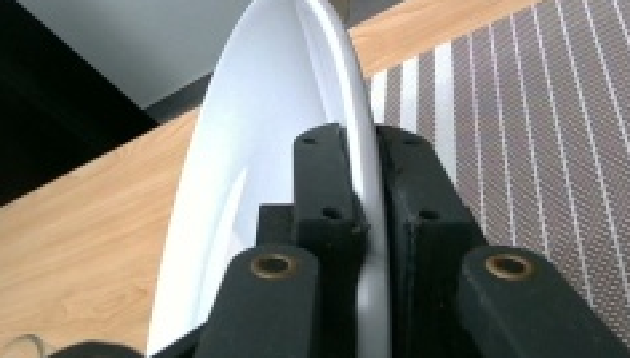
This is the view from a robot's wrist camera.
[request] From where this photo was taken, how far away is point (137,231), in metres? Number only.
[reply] 0.460
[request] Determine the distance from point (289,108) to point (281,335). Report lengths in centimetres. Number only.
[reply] 15.9
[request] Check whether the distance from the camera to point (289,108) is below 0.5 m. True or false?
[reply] True.
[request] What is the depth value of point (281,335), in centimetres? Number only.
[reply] 6.2
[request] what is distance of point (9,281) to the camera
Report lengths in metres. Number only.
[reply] 0.566
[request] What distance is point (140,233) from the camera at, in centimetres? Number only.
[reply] 45.4
